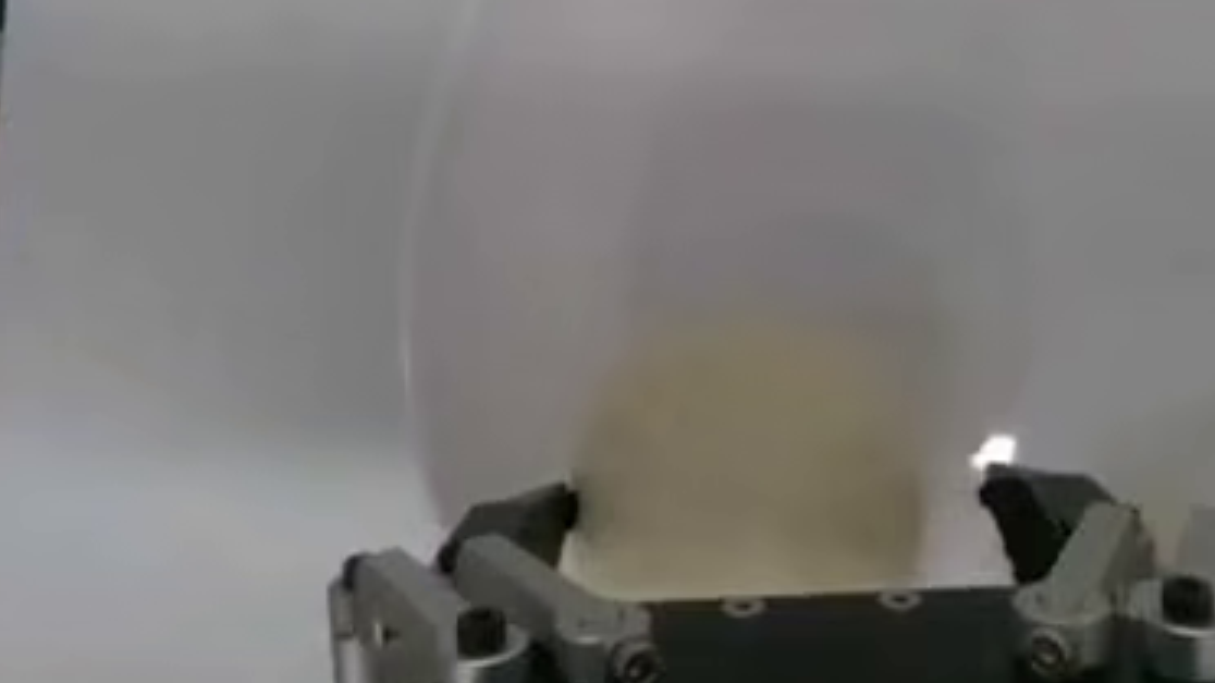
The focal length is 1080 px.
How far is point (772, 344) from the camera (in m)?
0.246
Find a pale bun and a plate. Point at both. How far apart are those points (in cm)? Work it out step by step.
Pale bun: at (769, 433), depth ≈ 23.7 cm
Plate: at (1046, 24), depth ≈ 24.8 cm
Offset across the image ≈ 11.2 cm
Depth offset = 24.8 - 23.7 = 1.1 cm
Total distance = √(offset across the image² + depth offset²) = √(11.2² + 1.1²) = 11.3 cm
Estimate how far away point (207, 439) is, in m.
0.250
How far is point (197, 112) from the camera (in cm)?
25.2
